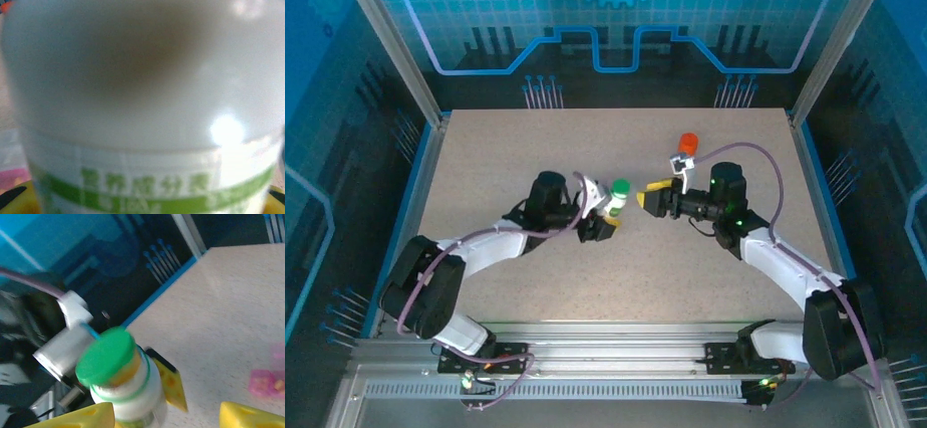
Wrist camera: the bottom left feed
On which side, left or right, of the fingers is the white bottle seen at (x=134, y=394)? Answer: It's left for the white bottle seen at (x=134, y=394).
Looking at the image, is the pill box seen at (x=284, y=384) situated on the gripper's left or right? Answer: I'd say right.
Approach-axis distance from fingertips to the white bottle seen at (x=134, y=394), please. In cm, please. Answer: About 2.6 centimeters.
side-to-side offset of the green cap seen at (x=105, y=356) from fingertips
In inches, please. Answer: I'd say 1.3 inches left.
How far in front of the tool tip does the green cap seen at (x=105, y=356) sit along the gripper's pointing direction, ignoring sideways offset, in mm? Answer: I'd say 28 millimeters.
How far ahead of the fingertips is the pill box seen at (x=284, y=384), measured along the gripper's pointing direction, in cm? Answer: Estimated 14.9 centimeters.
